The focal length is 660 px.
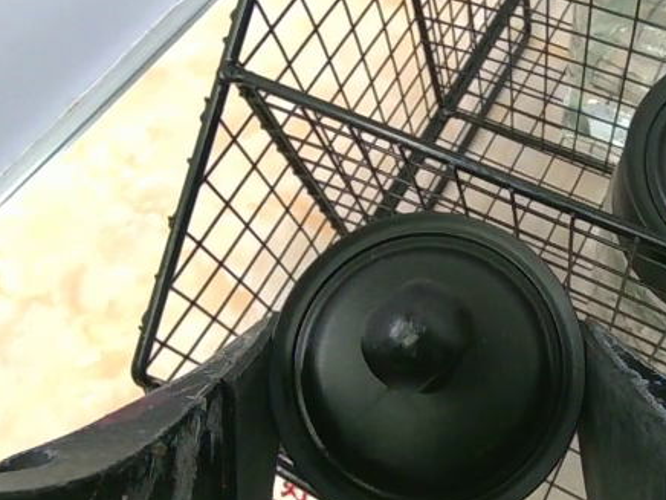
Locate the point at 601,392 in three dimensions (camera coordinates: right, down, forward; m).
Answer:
(0.048, 0.026, 0.112)

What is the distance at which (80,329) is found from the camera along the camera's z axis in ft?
1.10

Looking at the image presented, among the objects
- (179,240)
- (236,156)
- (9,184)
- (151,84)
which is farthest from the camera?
(9,184)

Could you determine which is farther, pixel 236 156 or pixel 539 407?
pixel 236 156

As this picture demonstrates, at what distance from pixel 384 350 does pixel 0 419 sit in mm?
278

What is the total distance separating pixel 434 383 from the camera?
11.7cm

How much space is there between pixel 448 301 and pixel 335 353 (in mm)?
27

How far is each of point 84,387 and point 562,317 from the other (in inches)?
10.18

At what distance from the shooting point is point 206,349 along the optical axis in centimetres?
31.1

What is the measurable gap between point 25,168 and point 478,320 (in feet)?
1.30

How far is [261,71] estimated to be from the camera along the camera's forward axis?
0.37m

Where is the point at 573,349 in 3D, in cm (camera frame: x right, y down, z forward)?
(4.5, 1.9, 11.9)

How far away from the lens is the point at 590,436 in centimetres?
12.0

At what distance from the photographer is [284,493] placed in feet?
0.86

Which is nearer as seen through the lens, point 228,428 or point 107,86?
point 228,428

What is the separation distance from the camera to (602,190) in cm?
28.0

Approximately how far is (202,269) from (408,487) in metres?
0.22

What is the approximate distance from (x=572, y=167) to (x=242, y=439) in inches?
8.99

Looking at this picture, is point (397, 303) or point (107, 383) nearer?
point (397, 303)

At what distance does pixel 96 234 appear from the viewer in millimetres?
356

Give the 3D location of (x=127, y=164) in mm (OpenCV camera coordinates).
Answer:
(-105, -45, 368)

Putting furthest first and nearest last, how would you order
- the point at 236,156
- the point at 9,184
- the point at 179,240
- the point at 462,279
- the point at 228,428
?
the point at 9,184 → the point at 236,156 → the point at 179,240 → the point at 462,279 → the point at 228,428

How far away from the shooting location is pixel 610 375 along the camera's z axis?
108 mm
